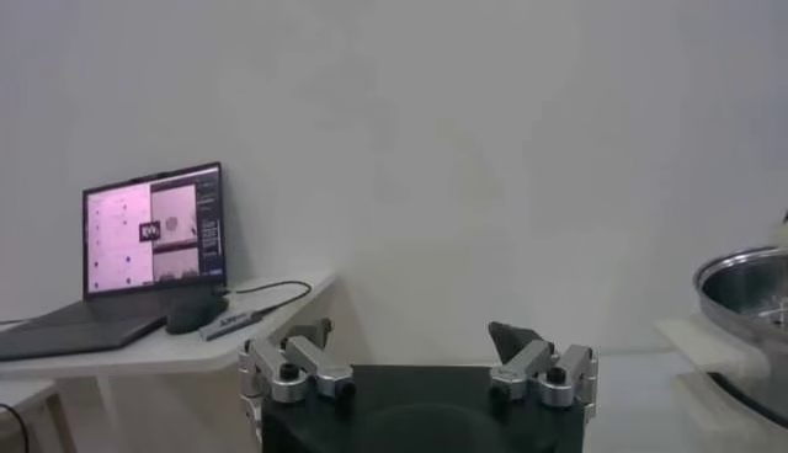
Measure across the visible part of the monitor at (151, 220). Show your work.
True size ≈ 23.9 cm
Edge pixels: (147, 177), (158, 286)
Apparent size = sqrt((158 - 147)^2 + (286 - 177)^2) = 110 px
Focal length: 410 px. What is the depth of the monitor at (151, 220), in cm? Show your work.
Distance from the camera = focal length * true size / apparent size = 410 * 23.9 / 110 = 89.1 cm
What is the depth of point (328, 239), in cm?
80.3
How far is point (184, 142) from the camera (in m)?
0.866
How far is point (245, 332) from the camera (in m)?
0.538
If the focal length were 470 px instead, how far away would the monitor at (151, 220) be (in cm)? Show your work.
Distance from the camera = focal length * true size / apparent size = 470 * 23.9 / 110 = 102.1 cm
